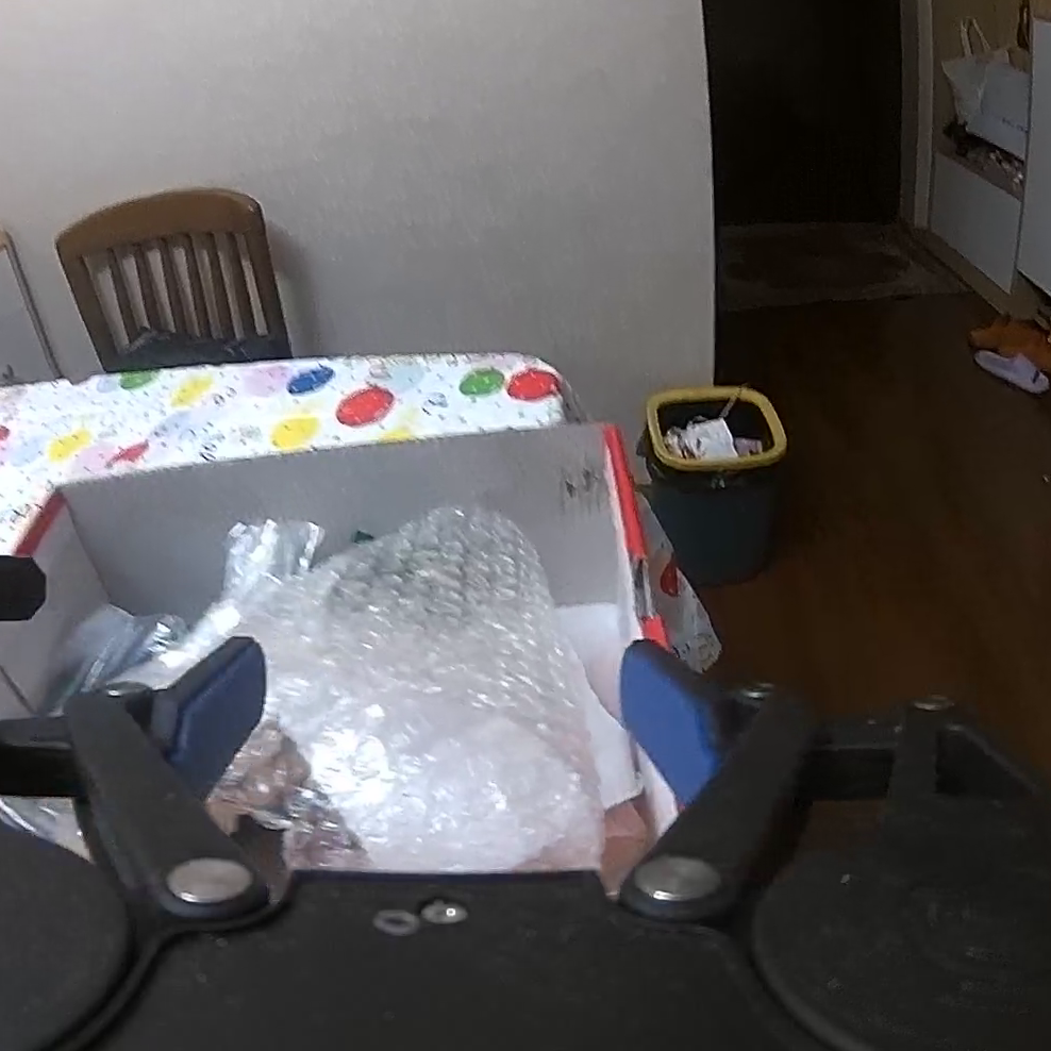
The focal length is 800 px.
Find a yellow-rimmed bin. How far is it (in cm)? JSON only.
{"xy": [715, 507], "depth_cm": 126.7}
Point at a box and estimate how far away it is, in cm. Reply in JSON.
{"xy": [135, 541], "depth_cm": 38.2}
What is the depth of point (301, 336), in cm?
140.6
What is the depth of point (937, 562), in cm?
130.0
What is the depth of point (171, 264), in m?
1.33
